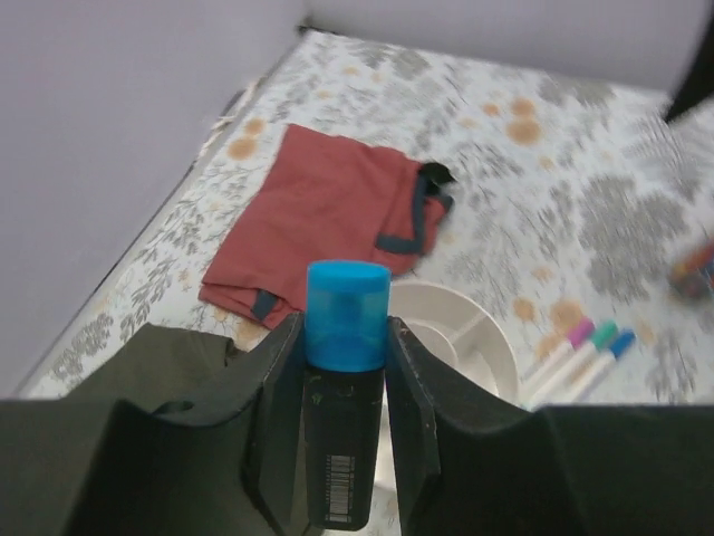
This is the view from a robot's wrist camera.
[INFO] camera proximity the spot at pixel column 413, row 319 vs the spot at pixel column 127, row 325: spot at pixel column 413, row 319
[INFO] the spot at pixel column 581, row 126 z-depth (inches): 20
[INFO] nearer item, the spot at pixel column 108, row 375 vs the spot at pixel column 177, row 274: spot at pixel column 108, row 375
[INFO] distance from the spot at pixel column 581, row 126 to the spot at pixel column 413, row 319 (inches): 14
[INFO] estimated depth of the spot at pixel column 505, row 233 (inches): 18
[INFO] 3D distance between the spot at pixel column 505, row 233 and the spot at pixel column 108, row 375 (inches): 17
